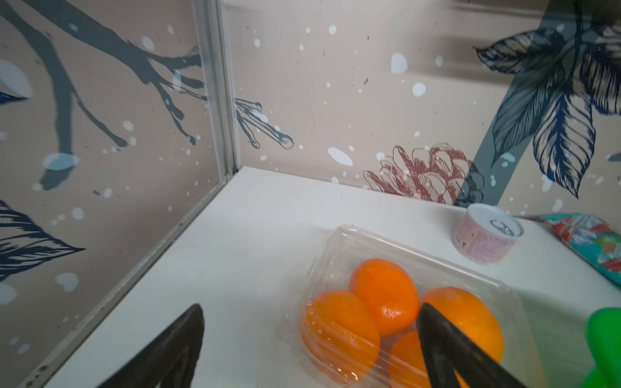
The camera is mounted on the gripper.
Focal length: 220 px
12 inches: is the spot at x=559, y=231 farther than that from the camera? Reply YES or NO.
Answer:
YES
Distance of the spot at x=143, y=342 from the lens? No need to be exact.
Answer:
9 inches
Please tell me the depth of the spot at x=336, y=303 as seen from the camera. No need to be exact.
Answer:
8 inches
Please tell me the depth of the spot at x=520, y=125 as seen from the camera. No need to be exact.
Answer:
17 inches
